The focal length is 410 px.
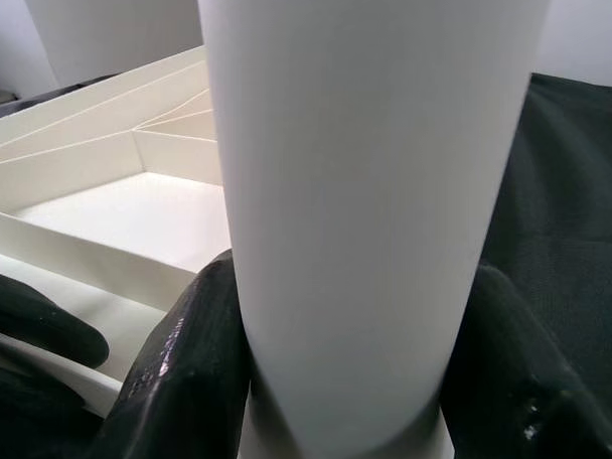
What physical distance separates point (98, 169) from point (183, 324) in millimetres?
267

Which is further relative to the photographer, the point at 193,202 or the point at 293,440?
the point at 193,202

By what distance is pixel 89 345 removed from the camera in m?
0.148

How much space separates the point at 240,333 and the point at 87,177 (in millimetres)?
271

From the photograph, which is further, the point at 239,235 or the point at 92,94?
the point at 92,94

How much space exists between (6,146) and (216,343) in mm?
305

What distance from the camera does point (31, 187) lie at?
0.272m

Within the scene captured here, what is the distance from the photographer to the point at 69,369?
0.133m

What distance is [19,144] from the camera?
11.23 inches

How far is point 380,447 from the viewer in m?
0.063

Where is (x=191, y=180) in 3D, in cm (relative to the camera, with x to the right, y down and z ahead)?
(-8.2, -3.5, 29.1)

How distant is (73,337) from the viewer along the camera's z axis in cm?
14.4

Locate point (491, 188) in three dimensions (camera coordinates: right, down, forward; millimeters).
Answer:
(25, -5, 53)

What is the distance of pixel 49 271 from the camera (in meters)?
0.214

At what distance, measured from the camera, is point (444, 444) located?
0.072m

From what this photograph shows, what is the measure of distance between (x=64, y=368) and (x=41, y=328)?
1.7 centimetres

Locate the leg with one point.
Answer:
(366, 189)

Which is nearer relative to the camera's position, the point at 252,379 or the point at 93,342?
the point at 252,379
